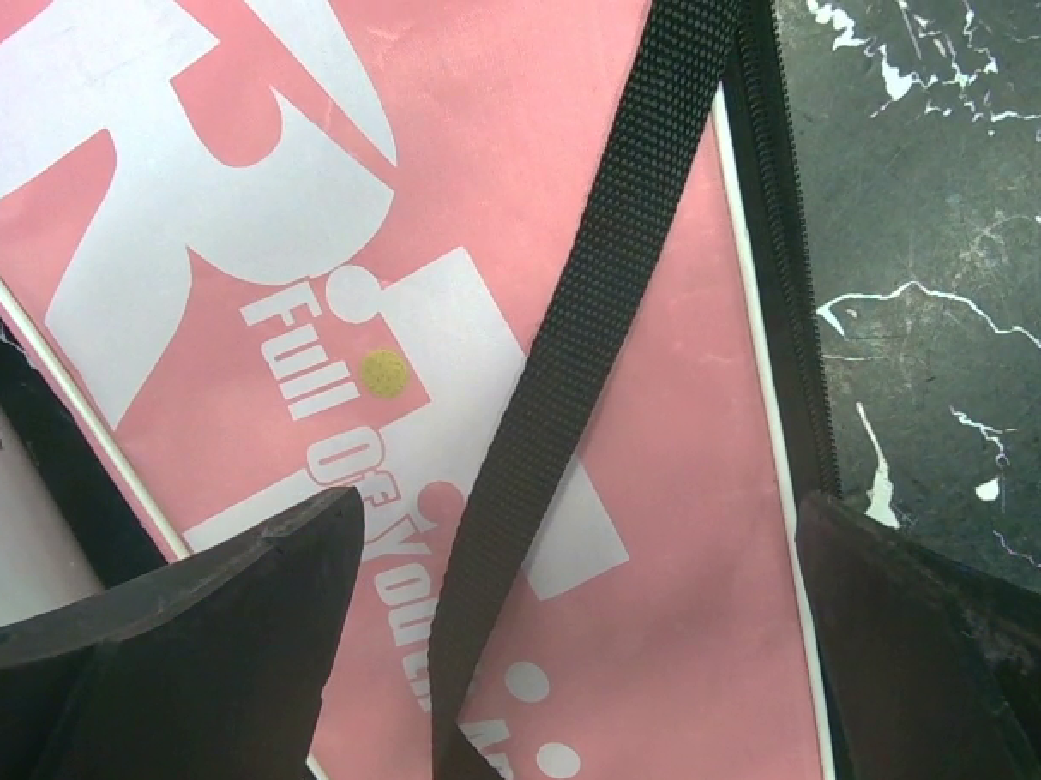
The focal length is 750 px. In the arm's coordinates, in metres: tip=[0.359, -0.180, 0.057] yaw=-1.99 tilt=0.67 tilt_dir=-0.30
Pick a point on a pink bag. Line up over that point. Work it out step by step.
Pink bag: at (251, 189)
Spot straight below the gripper: (588, 473)
Offset right in the image ~ -0.074 m
Offset up in the image ~ 0.063 m
Image right, in the arm's axes = (cos(yaw), sin(yaw)) = (cos(-1.99), sin(-1.99)) = (-0.407, -0.913)
Image up, in the arm's axes = (-sin(yaw), cos(yaw)) = (0.913, -0.407)
Move = offset right * image right + offset up * image up = -0.074 * (-0.407, -0.913) + 0.063 * (0.913, -0.407) = (0.088, 0.042) m
New position = tip + move = (0.359, -0.180) + (0.088, 0.042) = (0.447, -0.138) m
Length of the move = sqrt(0.088**2 + 0.042**2) = 0.098 m
Lined up before the move (within 0.02 m)? 0.098 >= 0.02, so no
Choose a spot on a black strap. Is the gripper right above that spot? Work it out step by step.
Black strap: at (674, 76)
Spot straight below the gripper: (588, 473)
Offset right in the image ~ 0.018 m
Offset up in the image ~ 0.085 m
Image right, in the arm's axes = (cos(yaw), sin(yaw)) = (cos(-1.99), sin(-1.99)) = (-0.407, -0.913)
Image up, in the arm's axes = (-sin(yaw), cos(yaw)) = (0.913, -0.407)
Move = offset right * image right + offset up * image up = 0.018 * (-0.407, -0.913) + 0.085 * (0.913, -0.407) = (0.070, -0.051) m
New position = tip + move = (0.359, -0.180) + (0.070, -0.051) = (0.429, -0.231) m
Length of the move = sqrt(0.070**2 + (-0.051)**2) = 0.087 m
Lined up (within 0.02 m)? 0.087 >= 0.02, so no
